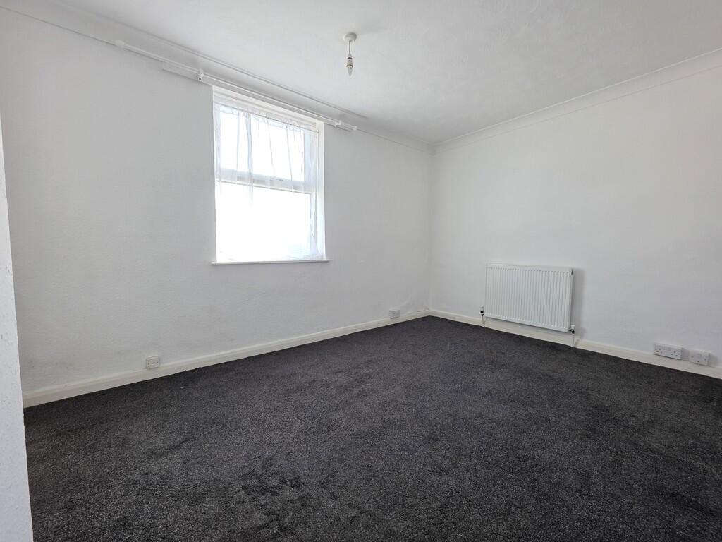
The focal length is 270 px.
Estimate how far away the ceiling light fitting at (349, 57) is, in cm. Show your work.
Edge pixels: (350, 31), (350, 76)
True span ≈ 28.9 cm
Span in the image = 76 - 31 = 45 px
Distance = focal length × true span / span in the image = 270 × 28.9 / 45 = 173.4 cm
